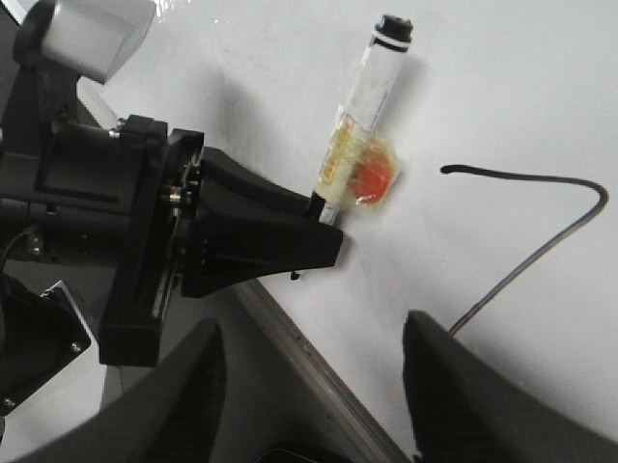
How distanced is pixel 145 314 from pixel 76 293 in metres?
0.36

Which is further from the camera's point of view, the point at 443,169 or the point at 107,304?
the point at 443,169

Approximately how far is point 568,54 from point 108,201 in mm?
182

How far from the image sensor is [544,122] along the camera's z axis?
0.587ft

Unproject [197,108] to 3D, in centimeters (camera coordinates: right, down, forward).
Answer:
(-8.0, -7.9, 33.0)

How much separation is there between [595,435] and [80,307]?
0.48 metres

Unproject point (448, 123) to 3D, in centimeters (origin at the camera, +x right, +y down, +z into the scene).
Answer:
(5.8, -4.2, 20.4)

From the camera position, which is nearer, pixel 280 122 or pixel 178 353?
pixel 178 353

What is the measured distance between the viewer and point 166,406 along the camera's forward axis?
0.246ft

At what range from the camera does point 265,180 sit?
241 mm

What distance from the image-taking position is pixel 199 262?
209 mm

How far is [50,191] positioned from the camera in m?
0.18

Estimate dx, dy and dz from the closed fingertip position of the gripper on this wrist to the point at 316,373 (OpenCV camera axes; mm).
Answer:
(1, 53, 147)

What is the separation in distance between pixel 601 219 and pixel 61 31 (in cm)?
19.8

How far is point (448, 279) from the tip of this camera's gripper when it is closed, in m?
0.11

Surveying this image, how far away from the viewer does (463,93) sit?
0.20 m

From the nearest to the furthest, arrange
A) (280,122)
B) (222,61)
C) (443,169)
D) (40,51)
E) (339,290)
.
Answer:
(40,51) < (443,169) < (339,290) < (280,122) < (222,61)

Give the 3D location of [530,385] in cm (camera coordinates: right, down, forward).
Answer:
(8.6, 6.5, 18.9)

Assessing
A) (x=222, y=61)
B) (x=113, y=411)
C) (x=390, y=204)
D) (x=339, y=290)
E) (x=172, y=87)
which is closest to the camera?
(x=113, y=411)

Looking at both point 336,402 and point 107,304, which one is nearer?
point 107,304

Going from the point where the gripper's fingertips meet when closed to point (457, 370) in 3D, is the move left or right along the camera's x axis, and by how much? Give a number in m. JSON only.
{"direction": "right", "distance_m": 0.025}

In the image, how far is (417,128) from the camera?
21.4 cm

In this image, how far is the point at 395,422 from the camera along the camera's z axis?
0.23 m

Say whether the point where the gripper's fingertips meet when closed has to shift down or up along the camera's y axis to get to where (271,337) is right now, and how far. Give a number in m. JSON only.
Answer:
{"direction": "down", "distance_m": 0.039}

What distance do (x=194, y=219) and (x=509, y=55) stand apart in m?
0.14

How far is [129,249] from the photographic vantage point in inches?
6.80
